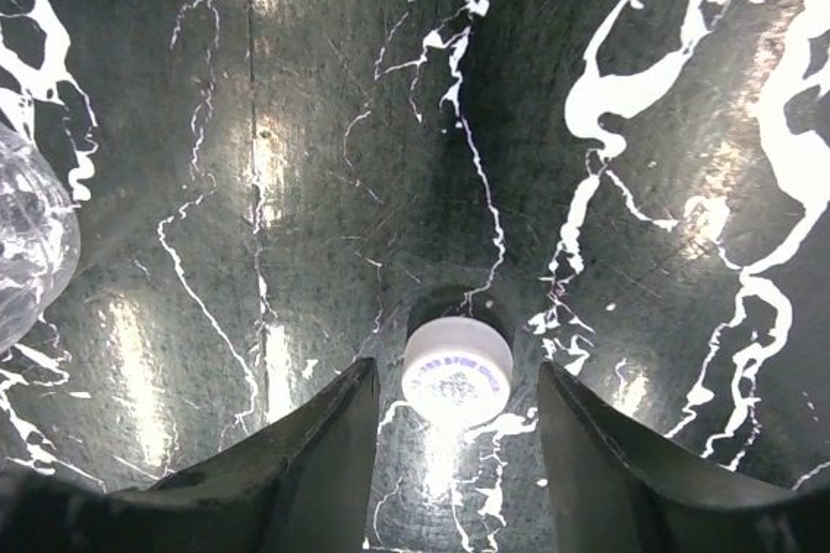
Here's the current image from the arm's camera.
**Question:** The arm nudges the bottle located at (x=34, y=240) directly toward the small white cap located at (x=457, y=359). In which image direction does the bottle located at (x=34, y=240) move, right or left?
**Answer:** right

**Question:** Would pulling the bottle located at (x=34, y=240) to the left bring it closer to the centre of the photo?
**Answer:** no

